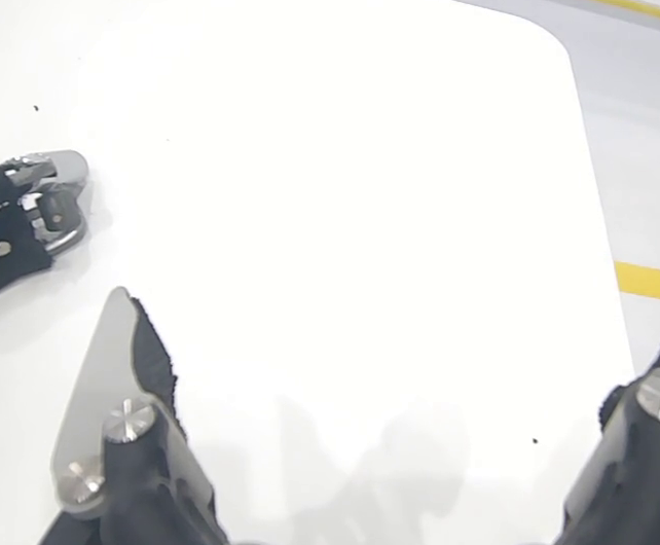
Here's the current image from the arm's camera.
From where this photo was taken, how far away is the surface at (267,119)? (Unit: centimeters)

~31.4 centimeters.

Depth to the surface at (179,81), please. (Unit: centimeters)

~32.5 centimeters.

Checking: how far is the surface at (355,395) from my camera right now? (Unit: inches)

~8.8 inches.

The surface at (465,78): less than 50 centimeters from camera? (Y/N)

Y.

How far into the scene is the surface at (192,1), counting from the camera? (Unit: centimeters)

~37.5 centimeters.

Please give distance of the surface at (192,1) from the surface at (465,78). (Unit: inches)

~8.3 inches.

